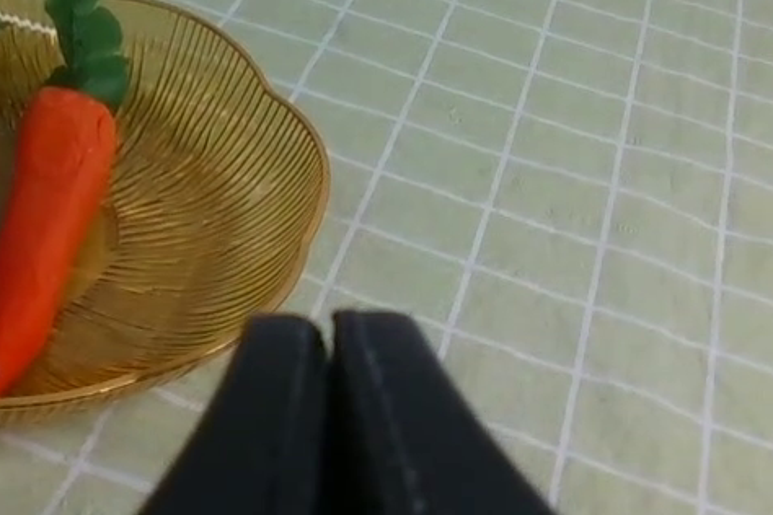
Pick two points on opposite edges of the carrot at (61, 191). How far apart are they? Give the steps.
Real size ≈ 3.3 cm
Opposite edges: (13, 181), (102, 201)
Size in pixels = √((102 - 13)² + (201 - 181)²) = 91 px
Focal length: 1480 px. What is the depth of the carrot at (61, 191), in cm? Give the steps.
Distance from the camera = focal length · real size / size in pixels = 1480 · 3.3 / 91 = 53.7 cm
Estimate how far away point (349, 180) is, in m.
0.62
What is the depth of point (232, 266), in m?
0.54
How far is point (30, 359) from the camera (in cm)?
48.3
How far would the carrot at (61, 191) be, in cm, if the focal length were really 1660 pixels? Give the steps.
Distance from the camera = focal length · real size / size in pixels = 1660 · 3.3 / 91 = 60.2 cm
